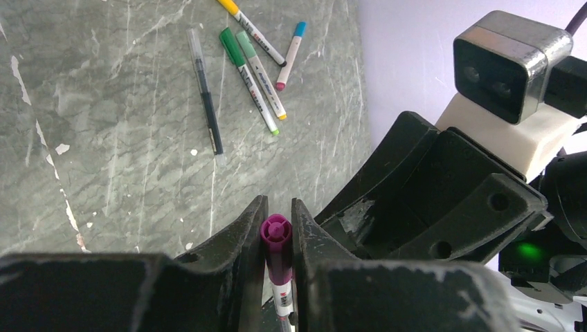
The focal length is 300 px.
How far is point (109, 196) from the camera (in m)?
0.239
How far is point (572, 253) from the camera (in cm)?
21.6
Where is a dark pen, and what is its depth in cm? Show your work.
Position in the image: (192, 34)
Endpoints: (191, 28), (221, 165)
Apparent span = √((221 − 191)² + (165 − 28)²) = 140 px
Real span ≈ 14.2 cm
Depth = focal length × real span / apparent span = 300 × 14.2 / 140 = 30.4 cm
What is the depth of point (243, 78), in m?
0.354
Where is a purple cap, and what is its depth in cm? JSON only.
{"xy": [275, 226], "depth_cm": 11.8}
